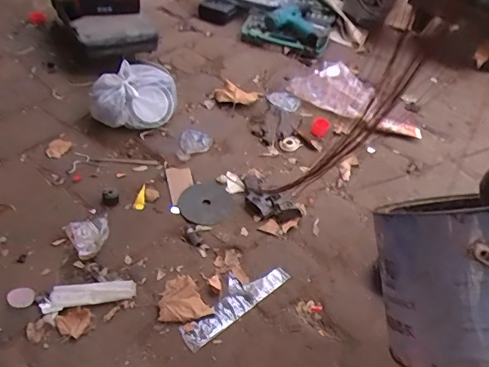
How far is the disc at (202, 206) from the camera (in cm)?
81.8
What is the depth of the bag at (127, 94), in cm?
93.0
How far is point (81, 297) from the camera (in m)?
0.65
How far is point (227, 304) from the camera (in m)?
0.68
